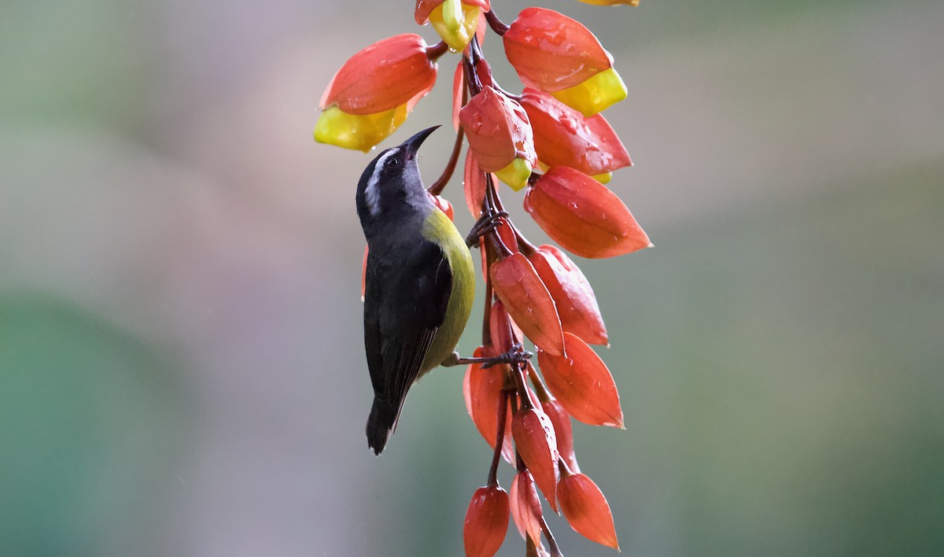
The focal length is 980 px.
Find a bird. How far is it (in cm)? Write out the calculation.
Location: (407, 282)
Edge pixels: (378, 454), (415, 134)
Span in pixels = √((415 − 378)² + (454 − 134)²) = 322 px
True span ≈ 11.5 cm
Depth = focal length × true span / span in pixels = 980 × 11.5 / 322 = 35.0 cm
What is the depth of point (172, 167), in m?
0.48
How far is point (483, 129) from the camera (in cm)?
22.5
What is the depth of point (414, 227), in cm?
35.6
